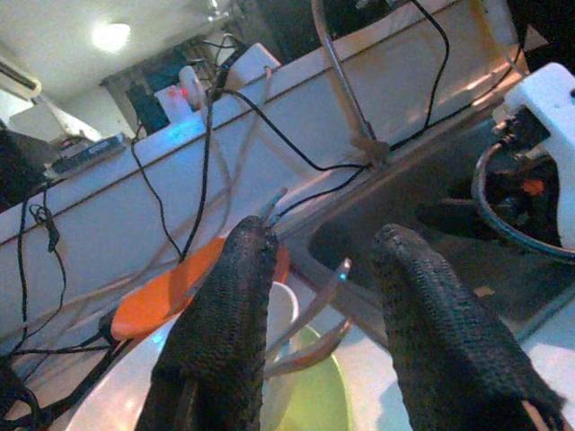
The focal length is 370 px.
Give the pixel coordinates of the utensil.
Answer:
(322, 347)

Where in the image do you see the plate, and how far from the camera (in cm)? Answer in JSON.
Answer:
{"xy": [314, 395], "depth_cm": 22.4}

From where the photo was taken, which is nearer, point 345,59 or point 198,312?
point 198,312

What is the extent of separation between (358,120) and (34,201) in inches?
20.15

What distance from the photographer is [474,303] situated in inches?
2.55

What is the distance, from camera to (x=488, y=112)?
0.633 meters

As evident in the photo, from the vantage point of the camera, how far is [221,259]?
3.21 inches

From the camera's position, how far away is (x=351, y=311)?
0.303 meters

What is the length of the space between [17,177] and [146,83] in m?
0.244

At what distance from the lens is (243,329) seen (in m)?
0.063

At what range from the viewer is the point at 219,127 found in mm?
588

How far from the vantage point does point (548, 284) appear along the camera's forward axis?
226 millimetres

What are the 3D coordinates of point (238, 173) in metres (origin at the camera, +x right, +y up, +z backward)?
(-0.087, 0.079, -0.614)

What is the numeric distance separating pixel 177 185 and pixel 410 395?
1.808ft

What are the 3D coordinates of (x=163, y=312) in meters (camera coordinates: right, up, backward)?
(-0.157, -0.114, -0.448)

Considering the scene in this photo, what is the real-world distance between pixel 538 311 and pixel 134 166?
0.523 metres

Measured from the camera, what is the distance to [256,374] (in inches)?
2.60

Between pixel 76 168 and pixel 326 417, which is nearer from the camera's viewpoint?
pixel 326 417

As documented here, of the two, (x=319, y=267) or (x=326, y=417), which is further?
(x=319, y=267)
